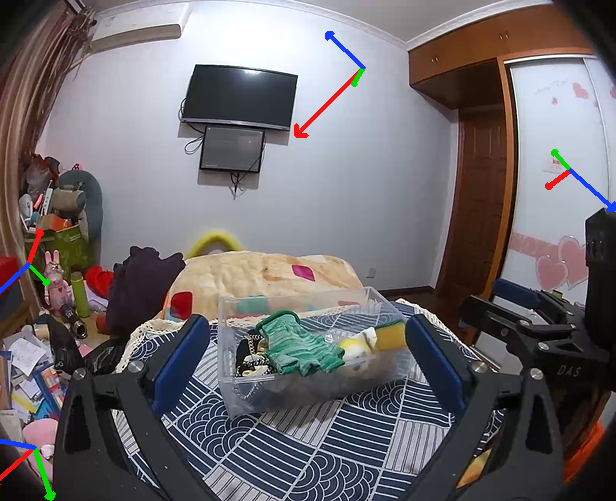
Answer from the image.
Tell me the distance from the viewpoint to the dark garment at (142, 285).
0.61m

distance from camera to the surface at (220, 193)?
1.48m

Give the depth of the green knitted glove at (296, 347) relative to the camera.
0.22m

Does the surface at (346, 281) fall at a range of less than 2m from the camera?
yes

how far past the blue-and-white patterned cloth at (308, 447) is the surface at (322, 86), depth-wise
1.30m

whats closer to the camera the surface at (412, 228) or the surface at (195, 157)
the surface at (195, 157)

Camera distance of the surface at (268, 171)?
1.55m

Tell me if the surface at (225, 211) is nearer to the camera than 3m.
yes

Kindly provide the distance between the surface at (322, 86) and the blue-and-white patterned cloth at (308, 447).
1.95m

